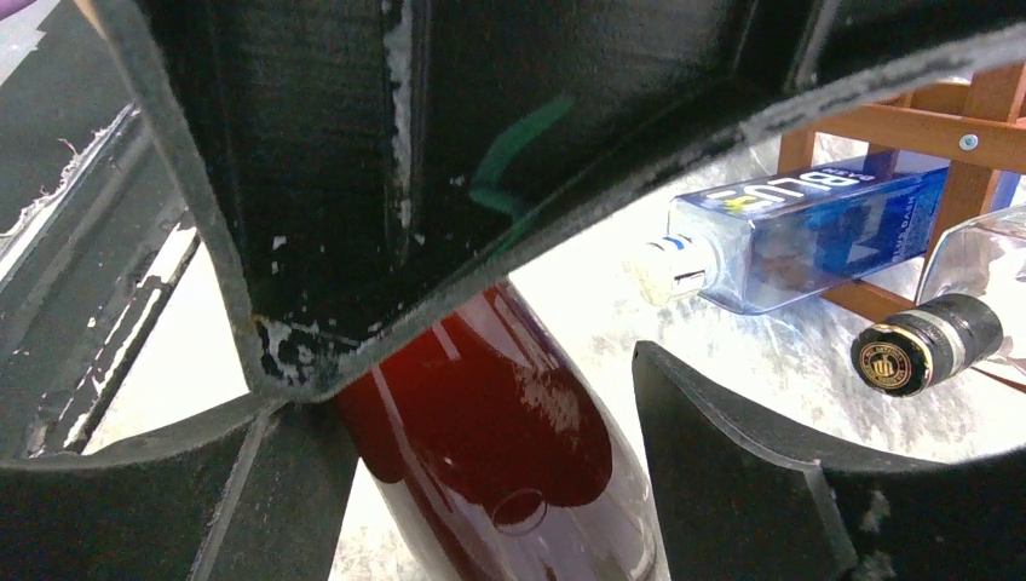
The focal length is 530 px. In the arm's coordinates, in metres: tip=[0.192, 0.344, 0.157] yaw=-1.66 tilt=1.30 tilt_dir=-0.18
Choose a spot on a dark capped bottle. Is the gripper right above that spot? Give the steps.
Dark capped bottle: pixel (924, 345)
Where the gripper would land: (502, 354)
Gap right in the picture ≈ 0.156 m
Gap up in the picture ≈ 0.014 m
Picture right, in the arm's axes = (cos(yaw), sin(yaw)) = (cos(-1.66), sin(-1.66)) = (-0.089, -0.996)
Picture up, in the arm's axes = (-sin(yaw), cos(yaw)) = (0.996, -0.089)
Move = gap right × picture right + gap up × picture up = 0.156 × (-0.089, -0.996) + 0.014 × (0.996, -0.089) = (0.000, -0.157) m
Target = tip + move = (0.192, 0.344) + (0.000, -0.157) = (0.192, 0.187) m
Length of the move = √(0.000² + (-0.157)²) = 0.157 m
Lined up (within 0.02 m)? 0.157 ≥ 0.02, so no
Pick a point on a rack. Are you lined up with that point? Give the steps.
Rack: pixel (969, 134)
Where the gripper would land: (502, 354)
Gap right in the picture ≈ 0.232 m
Gap up in the picture ≈ 0.128 m
Picture right, in the arm's axes = (cos(yaw), sin(yaw)) = (cos(-1.66), sin(-1.66)) = (-0.089, -0.996)
Picture up, in the arm's axes = (-sin(yaw), cos(yaw)) = (0.996, -0.089)
Move = gap right × picture right + gap up × picture up = 0.232 × (-0.089, -0.996) + 0.128 × (0.996, -0.089) = (0.107, -0.242) m
Target = tip + move = (0.192, 0.344) + (0.107, -0.242) = (0.299, 0.102) m
Length of the move = √(0.107² + (-0.242)²) = 0.265 m
Lined up (within 0.02 m)? 0.265 ≥ 0.02, so no
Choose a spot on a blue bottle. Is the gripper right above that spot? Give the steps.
Blue bottle: pixel (823, 223)
Where the gripper would land: (502, 354)
Gap right in the picture ≈ 0.187 m
Gap up in the picture ≈ 0.101 m
Picture right, in the arm's axes = (cos(yaw), sin(yaw)) = (cos(-1.66), sin(-1.66)) = (-0.089, -0.996)
Picture up, in the arm's axes = (-sin(yaw), cos(yaw)) = (0.996, -0.089)
Move = gap right × picture right + gap up × picture up = 0.187 × (-0.089, -0.996) + 0.101 × (0.996, -0.089) = (0.084, -0.195) m
Target = tip + move = (0.192, 0.344) + (0.084, -0.195) = (0.276, 0.149) m
Length of the move = √(0.084² + (-0.195)²) = 0.212 m
Lined up (within 0.02 m)? 0.212 ≥ 0.02, so no
